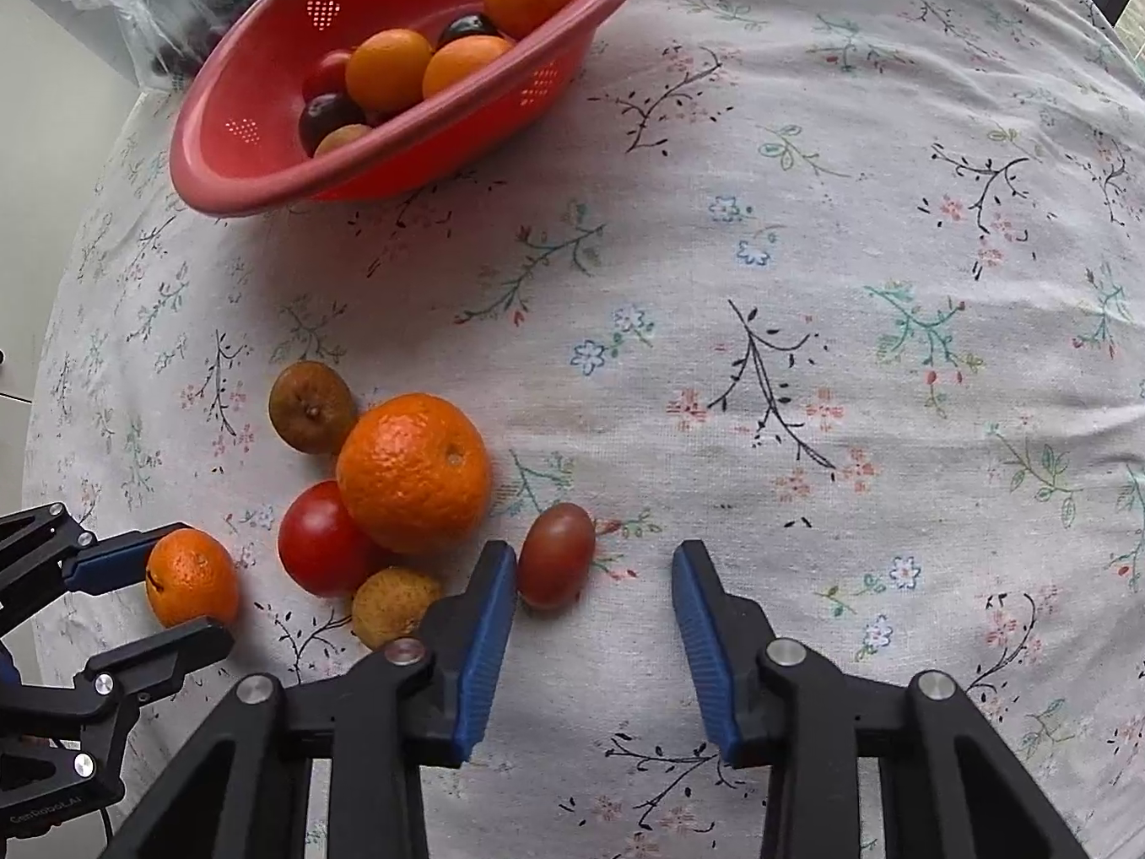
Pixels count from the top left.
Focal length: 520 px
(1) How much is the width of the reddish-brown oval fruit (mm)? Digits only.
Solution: 17
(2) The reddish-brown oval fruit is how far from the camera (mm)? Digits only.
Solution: 118
